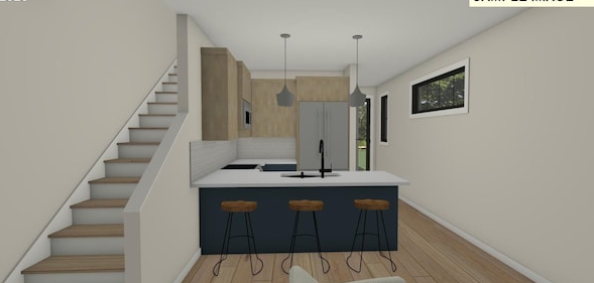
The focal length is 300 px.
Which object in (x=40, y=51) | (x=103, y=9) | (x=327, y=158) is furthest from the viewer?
(x=327, y=158)

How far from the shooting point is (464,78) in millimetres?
4511

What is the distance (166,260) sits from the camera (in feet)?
9.18

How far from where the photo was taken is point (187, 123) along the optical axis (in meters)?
3.38

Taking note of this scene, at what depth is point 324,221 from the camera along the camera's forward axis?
3940mm

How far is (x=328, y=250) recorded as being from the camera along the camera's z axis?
155 inches

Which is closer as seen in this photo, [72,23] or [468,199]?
[72,23]

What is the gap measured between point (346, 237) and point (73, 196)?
310cm

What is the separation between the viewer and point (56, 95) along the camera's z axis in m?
3.10

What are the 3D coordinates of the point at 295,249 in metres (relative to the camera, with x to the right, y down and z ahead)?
(-0.01, 1.39, 3.93)

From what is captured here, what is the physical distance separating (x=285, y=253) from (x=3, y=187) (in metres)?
2.82

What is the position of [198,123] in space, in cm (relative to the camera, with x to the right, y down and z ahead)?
(-121, -22, 377)

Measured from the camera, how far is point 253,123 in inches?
248

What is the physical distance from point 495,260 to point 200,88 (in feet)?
13.8

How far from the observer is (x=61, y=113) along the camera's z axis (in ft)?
10.3

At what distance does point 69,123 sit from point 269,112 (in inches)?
140

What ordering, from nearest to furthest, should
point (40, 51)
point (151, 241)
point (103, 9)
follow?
point (151, 241) < point (40, 51) < point (103, 9)

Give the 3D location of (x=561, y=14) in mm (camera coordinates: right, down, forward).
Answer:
(2549, -1226, 2875)

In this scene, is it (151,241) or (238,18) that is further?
(238,18)

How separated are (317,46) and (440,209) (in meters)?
3.48

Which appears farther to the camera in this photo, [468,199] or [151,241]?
[468,199]

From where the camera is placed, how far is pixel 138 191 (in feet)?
7.92

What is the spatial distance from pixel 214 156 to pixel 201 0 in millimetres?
2220
